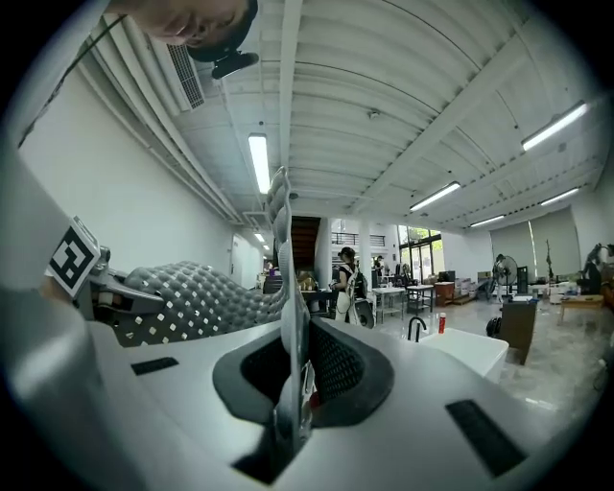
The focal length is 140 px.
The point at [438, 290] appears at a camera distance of 3.54 metres.
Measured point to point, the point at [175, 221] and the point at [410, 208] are 4.19 metres apart.
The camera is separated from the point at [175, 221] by 1.68 metres.
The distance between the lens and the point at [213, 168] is 1.89 metres.
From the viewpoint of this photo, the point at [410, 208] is 2.61 metres away.
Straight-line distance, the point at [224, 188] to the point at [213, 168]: 0.58 metres.
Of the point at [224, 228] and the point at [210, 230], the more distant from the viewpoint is the point at [224, 228].
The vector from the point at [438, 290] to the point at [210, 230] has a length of 6.43 metres.
